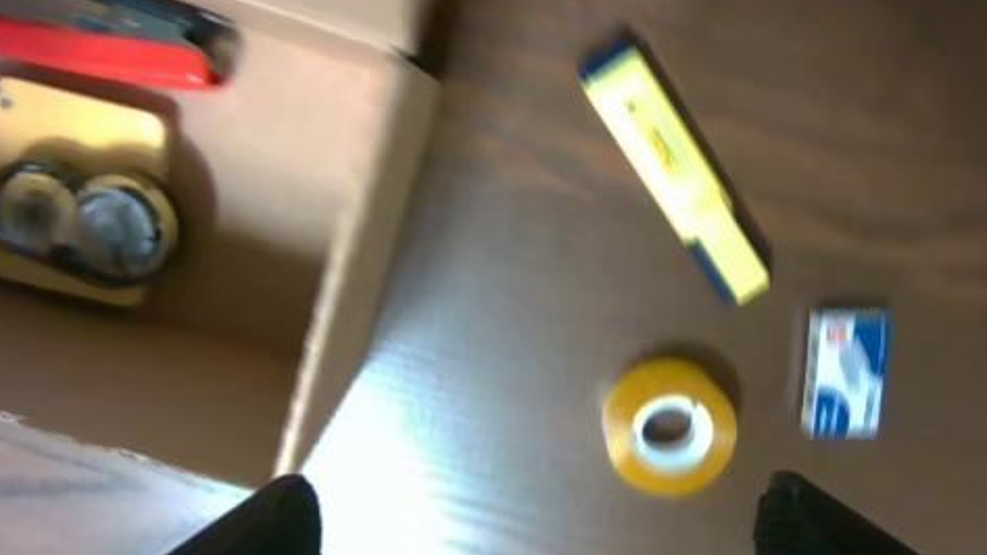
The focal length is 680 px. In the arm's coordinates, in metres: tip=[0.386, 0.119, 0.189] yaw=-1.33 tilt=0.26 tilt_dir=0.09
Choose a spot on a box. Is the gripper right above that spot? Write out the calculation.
Box: pixel (195, 382)
Where the gripper would land: (514, 280)
Gap right in the picture ≈ -0.119 m
Gap up in the picture ≈ -0.031 m
Picture right, in the arm's axes = (cos(yaw), sin(yaw)) = (cos(-1.33), sin(-1.33)) = (0.238, -0.971)
Picture up, in the arm's axes = (-sin(yaw), cos(yaw)) = (0.971, 0.238)
Move = gap right × picture right + gap up × picture up = -0.119 × (0.238, -0.971) + (-0.031) × (0.971, 0.238) = (-0.058, 0.108) m
New position = tip + move = (0.386, 0.119) + (-0.058, 0.108) = (0.328, 0.227) m
Length of the move = √((-0.058)² + 0.108²) = 0.123 m
Lined up (within 0.02 m)? 0.123 ≥ 0.02, so no
